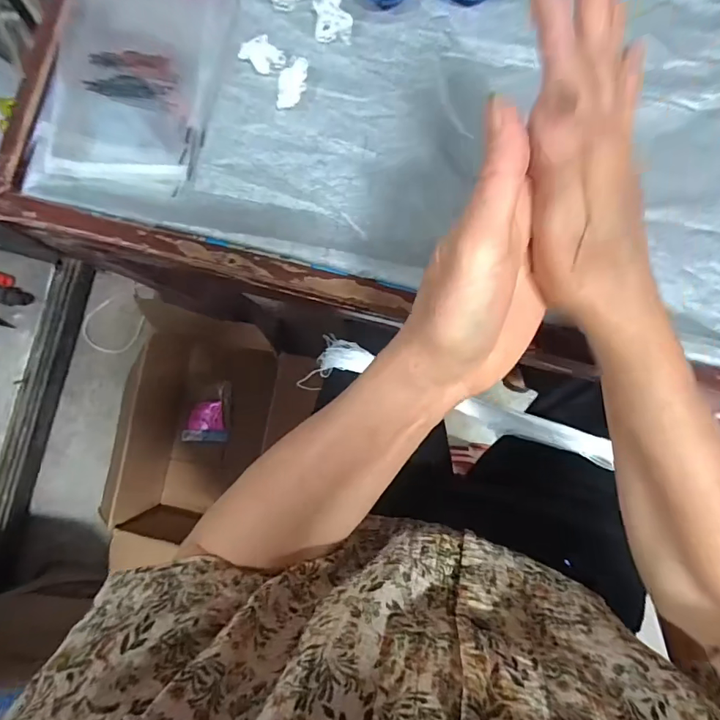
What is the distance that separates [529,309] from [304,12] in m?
0.34

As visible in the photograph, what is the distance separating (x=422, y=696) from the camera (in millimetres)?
216

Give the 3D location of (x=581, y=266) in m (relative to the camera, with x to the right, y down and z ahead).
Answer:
(0.109, -0.046, 0.231)

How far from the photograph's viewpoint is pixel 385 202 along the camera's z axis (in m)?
0.37

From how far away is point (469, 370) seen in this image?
0.774ft

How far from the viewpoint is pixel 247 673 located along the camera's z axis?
225mm

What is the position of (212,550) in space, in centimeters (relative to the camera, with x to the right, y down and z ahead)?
(-9.8, 12.6, 30.2)

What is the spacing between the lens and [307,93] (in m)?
0.39

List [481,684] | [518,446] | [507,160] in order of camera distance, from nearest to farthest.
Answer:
[507,160] < [481,684] < [518,446]

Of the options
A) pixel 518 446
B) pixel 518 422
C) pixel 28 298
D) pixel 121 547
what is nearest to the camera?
pixel 518 422

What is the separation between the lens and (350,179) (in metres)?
0.38

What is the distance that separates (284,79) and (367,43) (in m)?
0.08

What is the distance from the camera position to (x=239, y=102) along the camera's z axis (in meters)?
0.40

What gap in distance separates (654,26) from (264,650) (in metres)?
0.52

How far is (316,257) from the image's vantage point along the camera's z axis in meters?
0.36

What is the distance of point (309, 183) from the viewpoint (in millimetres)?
382

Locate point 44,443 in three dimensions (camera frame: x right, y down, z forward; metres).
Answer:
(-0.758, 0.201, 1.094)

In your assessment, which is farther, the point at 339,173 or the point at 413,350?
the point at 339,173

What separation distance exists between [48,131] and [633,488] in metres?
0.53

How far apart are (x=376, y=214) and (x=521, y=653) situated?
312mm

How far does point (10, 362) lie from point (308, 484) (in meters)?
1.06

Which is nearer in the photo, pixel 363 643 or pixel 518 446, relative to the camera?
pixel 363 643

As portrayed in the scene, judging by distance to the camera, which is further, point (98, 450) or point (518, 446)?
point (98, 450)
